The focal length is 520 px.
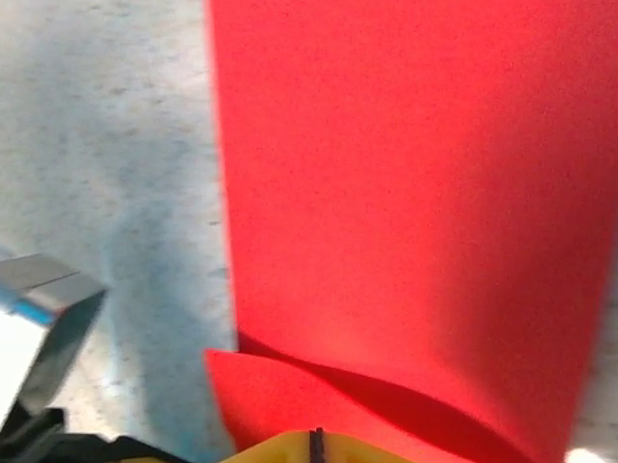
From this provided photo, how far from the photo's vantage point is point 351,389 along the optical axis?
0.127m

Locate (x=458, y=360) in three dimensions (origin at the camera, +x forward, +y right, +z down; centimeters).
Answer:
(10.6, 3.1, 2.7)

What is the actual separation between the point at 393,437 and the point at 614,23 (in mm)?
94

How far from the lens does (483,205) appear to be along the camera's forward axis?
101mm

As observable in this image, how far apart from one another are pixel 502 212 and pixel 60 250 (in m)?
0.243

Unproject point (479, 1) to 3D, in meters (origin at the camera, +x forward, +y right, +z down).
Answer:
(0.099, 0.032, -0.043)

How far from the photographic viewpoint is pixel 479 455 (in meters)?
0.103

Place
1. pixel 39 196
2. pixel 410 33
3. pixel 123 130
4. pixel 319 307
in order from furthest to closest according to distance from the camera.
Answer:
pixel 39 196 → pixel 123 130 → pixel 319 307 → pixel 410 33

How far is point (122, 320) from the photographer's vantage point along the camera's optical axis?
8.95 inches

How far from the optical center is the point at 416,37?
0.357ft

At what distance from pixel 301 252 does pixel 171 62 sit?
86 millimetres

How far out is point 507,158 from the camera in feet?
0.318

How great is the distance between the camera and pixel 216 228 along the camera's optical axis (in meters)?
0.168

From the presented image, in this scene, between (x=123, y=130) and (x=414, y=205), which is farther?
(x=123, y=130)

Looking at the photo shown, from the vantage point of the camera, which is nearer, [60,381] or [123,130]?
[60,381]

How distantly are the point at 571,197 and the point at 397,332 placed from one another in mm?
47

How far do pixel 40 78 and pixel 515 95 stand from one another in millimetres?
248

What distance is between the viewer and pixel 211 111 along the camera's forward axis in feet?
0.537

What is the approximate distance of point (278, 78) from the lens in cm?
13.9

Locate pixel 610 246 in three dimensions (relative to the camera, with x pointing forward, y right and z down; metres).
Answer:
(0.086, 0.051, 0.003)

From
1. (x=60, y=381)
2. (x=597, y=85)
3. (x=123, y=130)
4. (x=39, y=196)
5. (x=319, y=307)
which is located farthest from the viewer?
(x=39, y=196)

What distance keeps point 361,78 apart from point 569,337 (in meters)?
0.070

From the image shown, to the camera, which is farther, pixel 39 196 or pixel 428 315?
pixel 39 196
